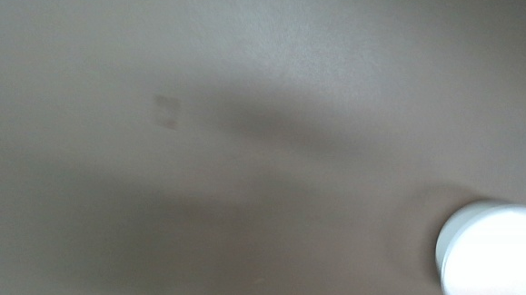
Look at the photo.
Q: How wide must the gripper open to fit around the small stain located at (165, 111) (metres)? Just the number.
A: 0.025
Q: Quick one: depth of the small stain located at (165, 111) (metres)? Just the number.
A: 0.332
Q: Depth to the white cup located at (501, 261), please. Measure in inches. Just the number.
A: 13.6
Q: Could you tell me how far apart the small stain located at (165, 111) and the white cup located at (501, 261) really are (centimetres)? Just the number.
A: 35.8
